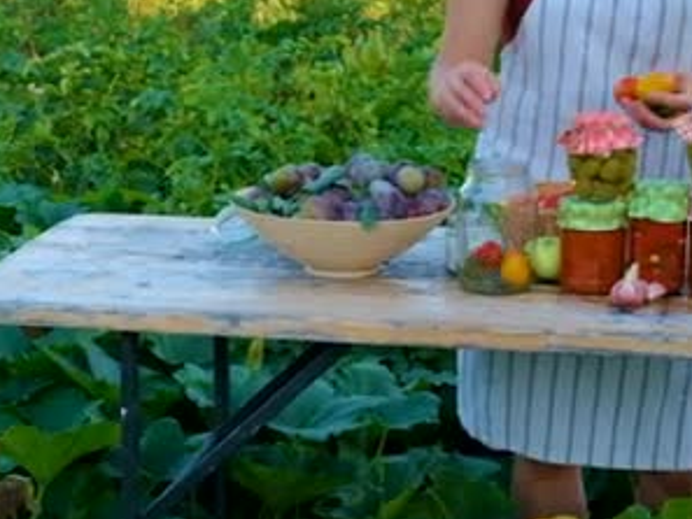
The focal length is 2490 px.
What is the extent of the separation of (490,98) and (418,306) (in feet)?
1.14

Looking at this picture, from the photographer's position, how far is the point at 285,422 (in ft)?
13.8

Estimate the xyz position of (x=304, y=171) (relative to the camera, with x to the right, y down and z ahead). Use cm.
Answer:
(-6, -12, 350)

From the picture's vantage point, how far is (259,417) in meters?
3.48

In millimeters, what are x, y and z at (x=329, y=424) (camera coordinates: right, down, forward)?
(-27, 280, 4220)

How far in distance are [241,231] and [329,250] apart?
31 cm

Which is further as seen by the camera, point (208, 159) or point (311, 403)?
point (208, 159)

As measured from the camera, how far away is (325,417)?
426cm

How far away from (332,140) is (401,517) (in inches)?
97.7

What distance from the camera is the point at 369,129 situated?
6.33 m

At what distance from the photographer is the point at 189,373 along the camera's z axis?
4.39 metres

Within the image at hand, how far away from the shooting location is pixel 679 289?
132 inches

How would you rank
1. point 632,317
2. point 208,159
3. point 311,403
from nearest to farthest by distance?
point 632,317 → point 311,403 → point 208,159

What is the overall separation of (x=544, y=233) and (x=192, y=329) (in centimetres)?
51

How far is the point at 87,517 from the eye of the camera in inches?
158

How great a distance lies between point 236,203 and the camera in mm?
3458

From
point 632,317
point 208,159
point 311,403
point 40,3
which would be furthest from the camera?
point 40,3

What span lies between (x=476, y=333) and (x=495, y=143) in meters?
0.61

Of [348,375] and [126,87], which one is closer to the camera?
[348,375]

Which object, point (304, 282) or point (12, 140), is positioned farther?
point (12, 140)

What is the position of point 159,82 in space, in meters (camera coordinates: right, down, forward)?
(-0.50, -0.47, 6.66)

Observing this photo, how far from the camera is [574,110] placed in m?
3.65

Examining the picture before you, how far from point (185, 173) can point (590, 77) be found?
216 centimetres
